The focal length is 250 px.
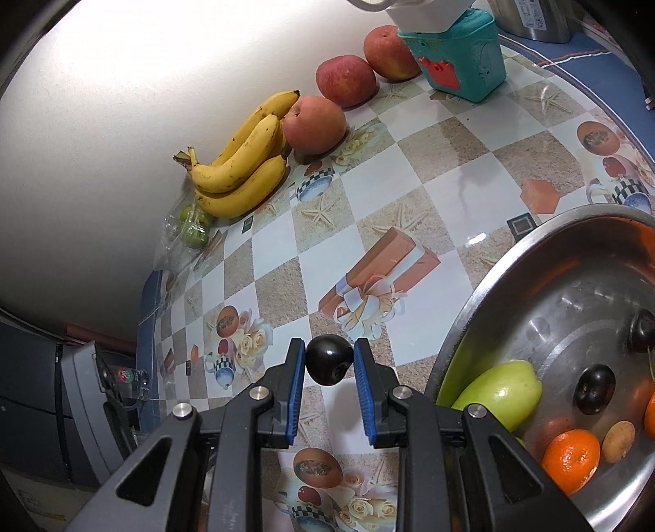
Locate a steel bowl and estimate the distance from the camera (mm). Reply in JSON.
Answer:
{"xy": [471, 303], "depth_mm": 113}

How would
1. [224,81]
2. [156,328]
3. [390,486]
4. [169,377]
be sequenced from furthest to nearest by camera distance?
[156,328], [169,377], [224,81], [390,486]

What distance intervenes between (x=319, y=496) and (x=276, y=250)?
0.249 meters

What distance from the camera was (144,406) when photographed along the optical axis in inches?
18.70

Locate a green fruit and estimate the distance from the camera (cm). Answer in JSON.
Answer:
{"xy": [502, 395], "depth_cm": 9.0}

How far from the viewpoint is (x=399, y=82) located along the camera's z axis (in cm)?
23.1

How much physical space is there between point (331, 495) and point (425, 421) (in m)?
0.165

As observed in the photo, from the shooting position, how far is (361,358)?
0.105 m

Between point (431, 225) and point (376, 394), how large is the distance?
0.437 ft

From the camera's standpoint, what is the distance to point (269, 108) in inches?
10.25

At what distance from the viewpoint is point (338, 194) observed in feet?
0.764

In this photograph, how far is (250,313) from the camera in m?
0.270

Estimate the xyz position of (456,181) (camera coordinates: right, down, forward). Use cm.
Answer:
(9.9, -7.6, 16.2)

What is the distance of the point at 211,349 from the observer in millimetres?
307

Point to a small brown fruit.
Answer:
[618, 442]

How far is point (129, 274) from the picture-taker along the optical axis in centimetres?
63.9

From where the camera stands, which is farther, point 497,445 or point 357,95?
point 357,95

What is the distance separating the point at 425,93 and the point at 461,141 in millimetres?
95

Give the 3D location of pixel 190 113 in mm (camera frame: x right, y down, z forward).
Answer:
(-225, -278, 302)

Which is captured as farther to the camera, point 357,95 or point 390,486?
point 357,95
